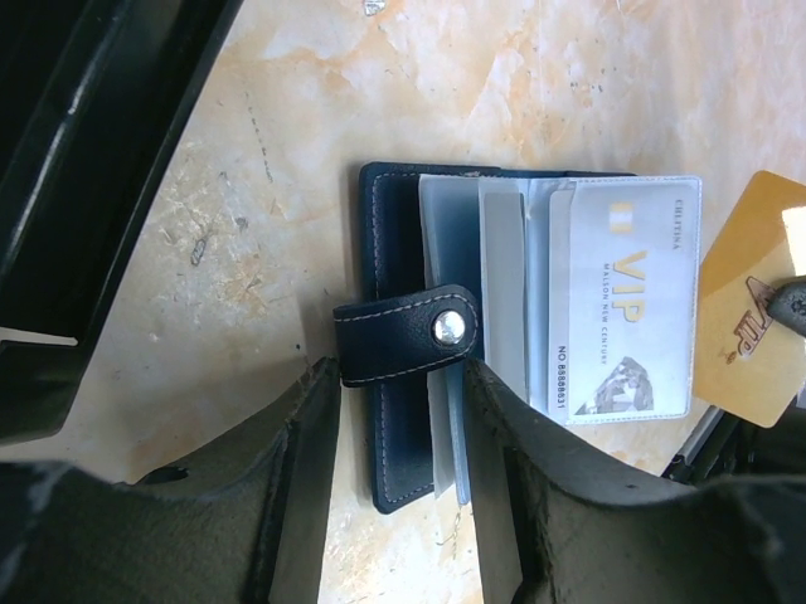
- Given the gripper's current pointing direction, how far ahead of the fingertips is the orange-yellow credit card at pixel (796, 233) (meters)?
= 0.060
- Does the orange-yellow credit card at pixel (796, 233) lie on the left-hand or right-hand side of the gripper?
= right
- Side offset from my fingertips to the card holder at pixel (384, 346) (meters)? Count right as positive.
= -0.004
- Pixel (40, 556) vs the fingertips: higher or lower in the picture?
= lower
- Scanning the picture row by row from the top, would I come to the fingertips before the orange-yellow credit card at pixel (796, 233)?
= no
